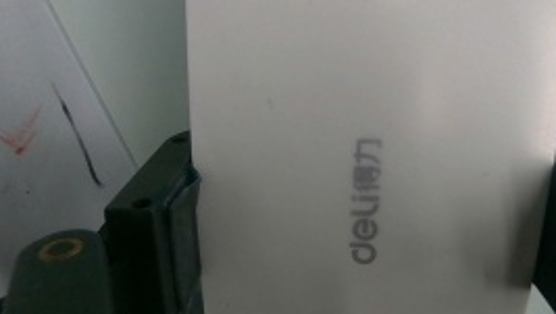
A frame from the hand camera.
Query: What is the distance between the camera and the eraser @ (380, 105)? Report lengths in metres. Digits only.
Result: 0.077
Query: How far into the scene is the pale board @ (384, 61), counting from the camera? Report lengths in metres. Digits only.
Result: 0.075
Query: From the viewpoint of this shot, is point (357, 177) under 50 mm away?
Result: No
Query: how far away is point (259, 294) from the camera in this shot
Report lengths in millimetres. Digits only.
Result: 90
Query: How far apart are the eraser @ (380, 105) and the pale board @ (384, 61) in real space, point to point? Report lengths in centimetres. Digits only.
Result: 0.7
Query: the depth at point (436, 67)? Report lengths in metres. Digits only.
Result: 0.074
